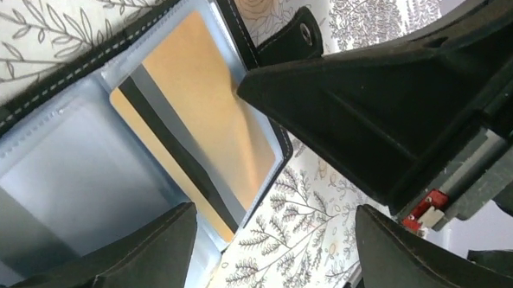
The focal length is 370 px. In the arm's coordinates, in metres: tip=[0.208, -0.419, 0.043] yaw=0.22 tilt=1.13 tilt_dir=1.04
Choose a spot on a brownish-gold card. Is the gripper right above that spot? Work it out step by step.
Brownish-gold card: at (201, 134)
Going straight down, the gripper lands at: (224, 200)
Offset right in the picture ≈ -0.013 m
Offset up in the picture ≈ 0.030 m
Picture right, in the arm's axes = (cos(yaw), sin(yaw)) = (cos(0.22), sin(0.22)) = (0.976, 0.218)
Picture up, in the arm's axes = (-sin(yaw), cos(yaw)) = (-0.218, 0.976)
Move = offset right * picture right + offset up * picture up = -0.013 * (0.976, 0.218) + 0.030 * (-0.218, 0.976) = (-0.019, 0.026) m
Goal = tip + move = (0.208, -0.419) + (-0.019, 0.026) = (0.189, -0.393) m
Length of the move = sqrt((-0.019)^2 + 0.026^2) = 0.032 m
Lined up (within 0.02 m)? 0.032 >= 0.02, so no
